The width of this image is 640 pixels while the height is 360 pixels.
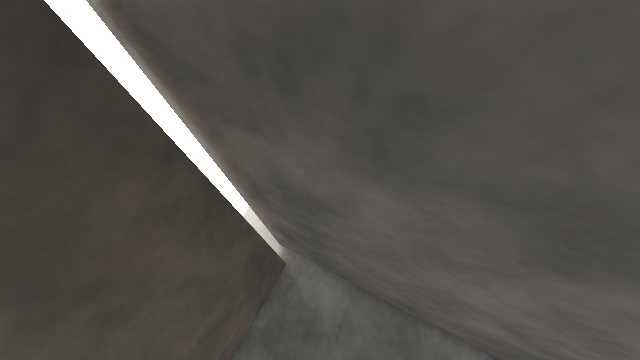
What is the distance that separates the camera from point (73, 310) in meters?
0.721

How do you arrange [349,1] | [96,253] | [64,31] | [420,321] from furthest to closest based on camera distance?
[420,321]
[96,253]
[64,31]
[349,1]

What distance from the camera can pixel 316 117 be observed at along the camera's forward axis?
1.799 ft

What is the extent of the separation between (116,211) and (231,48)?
0.507 metres

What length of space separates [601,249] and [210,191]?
3.272ft

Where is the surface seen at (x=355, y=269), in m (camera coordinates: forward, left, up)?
(1.616, -0.193, -0.488)

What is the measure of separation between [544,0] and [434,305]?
1422 mm

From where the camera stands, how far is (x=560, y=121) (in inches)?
12.63

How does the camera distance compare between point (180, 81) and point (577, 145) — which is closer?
point (577, 145)

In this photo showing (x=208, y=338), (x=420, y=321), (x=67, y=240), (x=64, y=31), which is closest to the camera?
(x=64, y=31)

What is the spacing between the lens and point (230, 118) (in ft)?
2.438

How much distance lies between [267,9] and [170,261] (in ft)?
2.887

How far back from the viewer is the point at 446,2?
27.7 centimetres

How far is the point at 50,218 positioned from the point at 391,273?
3.752ft

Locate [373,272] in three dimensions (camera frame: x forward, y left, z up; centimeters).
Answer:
(145.2, -26.2, -45.3)

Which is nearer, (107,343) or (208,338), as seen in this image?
(107,343)

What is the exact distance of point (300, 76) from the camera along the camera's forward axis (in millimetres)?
472

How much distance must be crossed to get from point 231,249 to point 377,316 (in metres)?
1.200

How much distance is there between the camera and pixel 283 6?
37.3 centimetres

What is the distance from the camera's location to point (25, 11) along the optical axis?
44.4cm

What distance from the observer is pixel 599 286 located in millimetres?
559

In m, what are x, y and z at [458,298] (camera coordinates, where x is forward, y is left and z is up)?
(1.099, -0.513, -0.439)

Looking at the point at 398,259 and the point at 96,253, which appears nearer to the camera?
the point at 96,253
